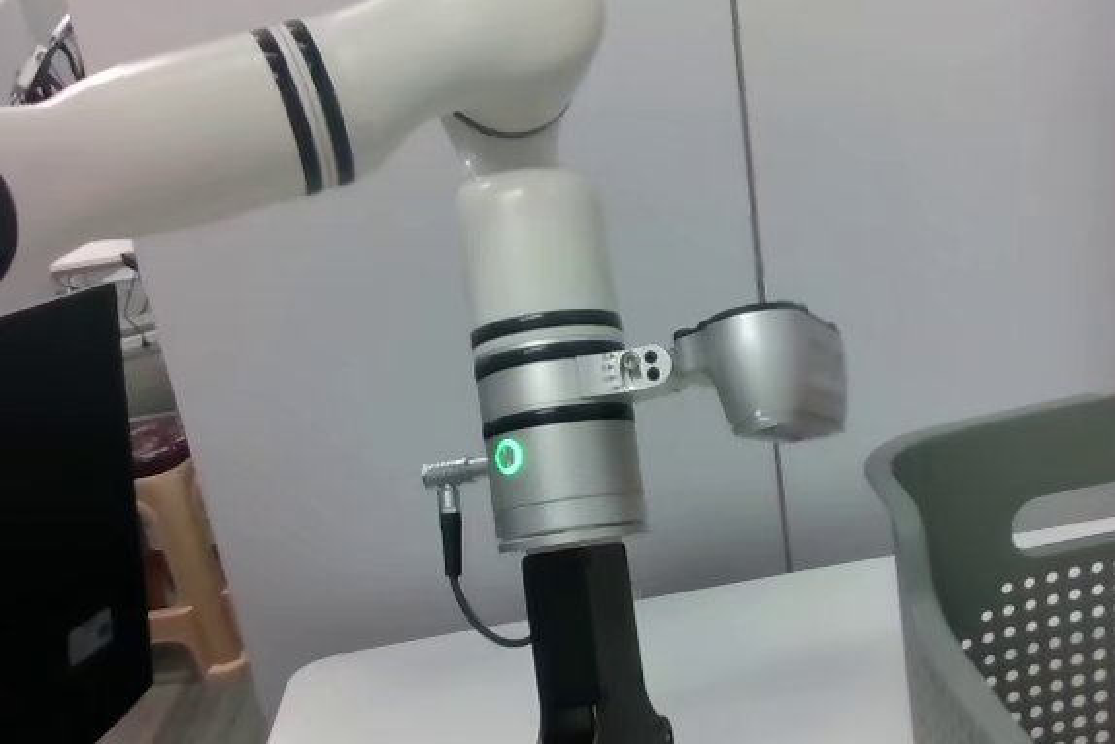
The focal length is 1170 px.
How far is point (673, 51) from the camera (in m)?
0.712
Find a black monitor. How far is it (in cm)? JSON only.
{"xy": [74, 647], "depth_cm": 88.9}
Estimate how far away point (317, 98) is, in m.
0.378
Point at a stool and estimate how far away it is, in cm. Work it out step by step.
Position in the image: (201, 622)
Edges: (136, 423), (206, 676)
Apparent span = sqrt((206 - 136)^2 + (676 - 423)^2) = 263 px
Physical span: about 50.9 cm
Distance from the camera = focal length * physical span / apparent span = 1170 * 50.9 / 263 = 226.4 cm
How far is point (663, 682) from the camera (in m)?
0.675
